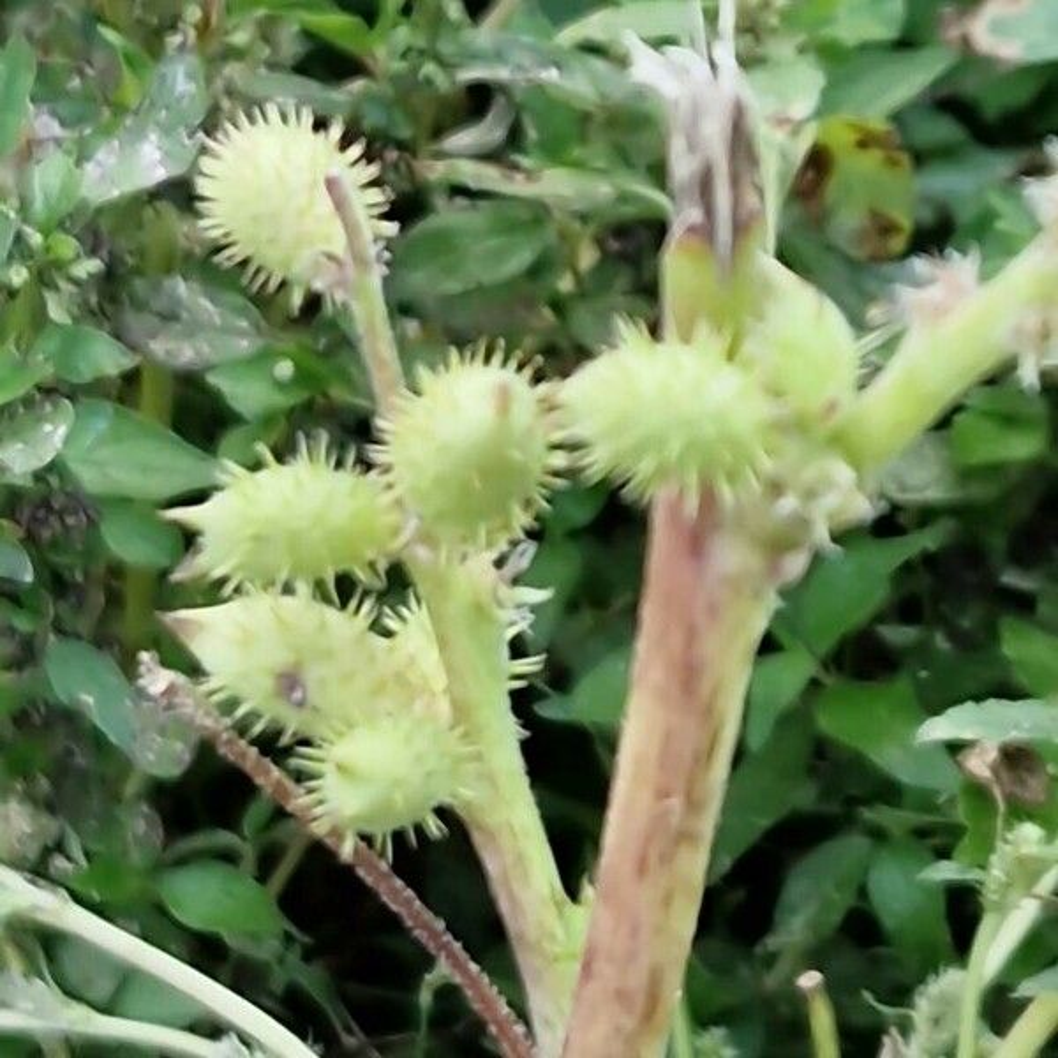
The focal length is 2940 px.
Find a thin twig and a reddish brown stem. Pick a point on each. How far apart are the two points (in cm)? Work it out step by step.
Thin twig: pixel (367, 295), depth ~ 27.1 cm
Reddish brown stem: pixel (669, 774), depth ~ 26.7 cm
Gap across the image ~ 5.2 cm
Depth gap = 27.1 - 26.7 = 0.4 cm
Straight-line distance = sqrt(gap across the image**2 + depth gap**2) = sqrt(5.2**2 + 0.4**2) = 5.2 cm
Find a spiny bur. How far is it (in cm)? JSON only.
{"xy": [293, 522], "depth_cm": 26.8}
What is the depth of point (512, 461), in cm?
25.8
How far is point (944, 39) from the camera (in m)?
0.372
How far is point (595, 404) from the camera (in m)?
0.245
